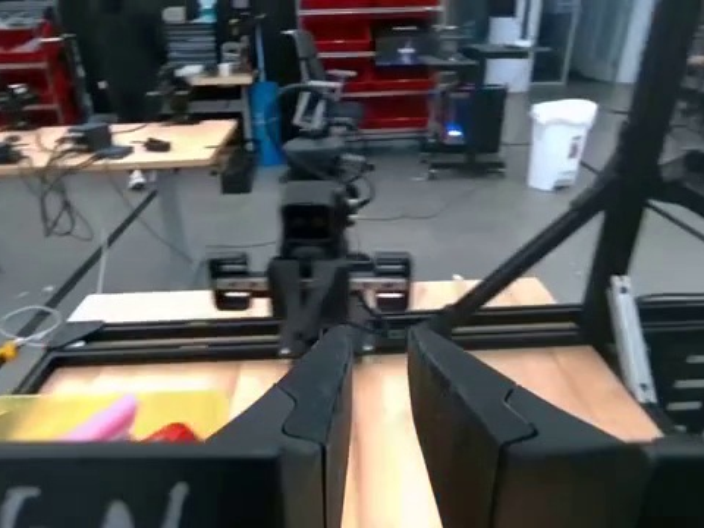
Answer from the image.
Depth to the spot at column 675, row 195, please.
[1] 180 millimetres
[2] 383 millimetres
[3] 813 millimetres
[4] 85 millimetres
[3]
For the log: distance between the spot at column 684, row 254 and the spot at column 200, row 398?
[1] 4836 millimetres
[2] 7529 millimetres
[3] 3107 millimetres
[3]
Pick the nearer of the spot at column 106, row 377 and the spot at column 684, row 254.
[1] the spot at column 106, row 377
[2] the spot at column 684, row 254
[1]
